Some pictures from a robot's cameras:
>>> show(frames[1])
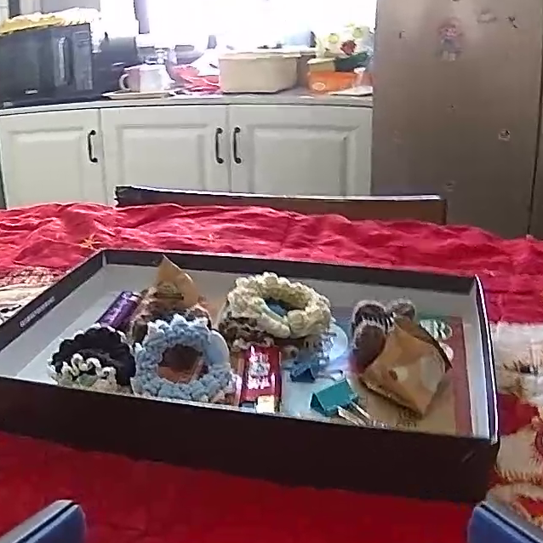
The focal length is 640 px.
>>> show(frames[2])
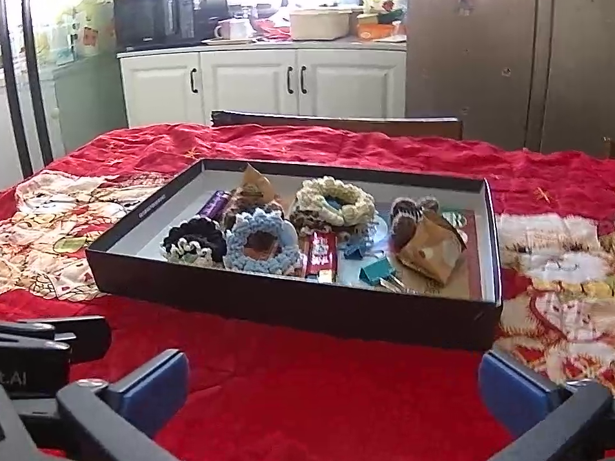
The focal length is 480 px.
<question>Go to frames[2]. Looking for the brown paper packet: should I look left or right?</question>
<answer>Right.</answer>
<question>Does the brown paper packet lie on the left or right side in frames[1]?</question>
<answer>Right.</answer>
